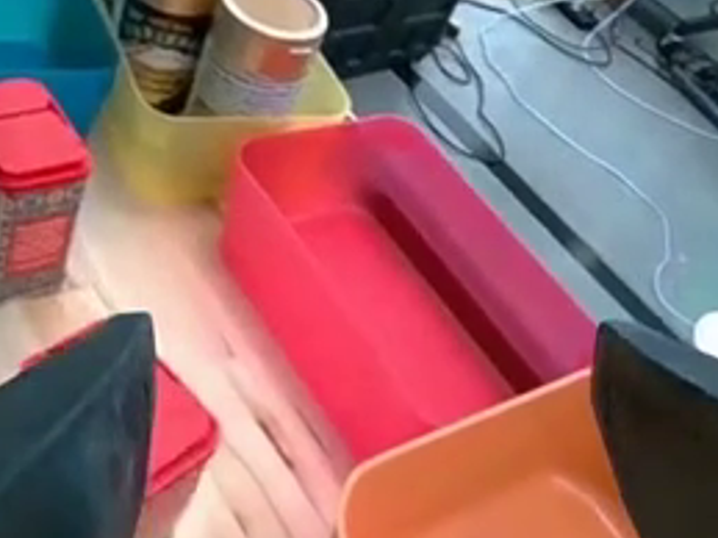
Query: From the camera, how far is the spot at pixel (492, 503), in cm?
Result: 43.3 centimetres.
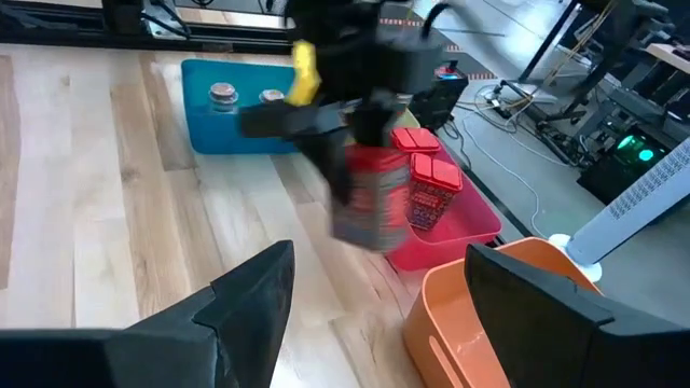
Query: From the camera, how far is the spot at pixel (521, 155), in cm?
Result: 258.8 centimetres.
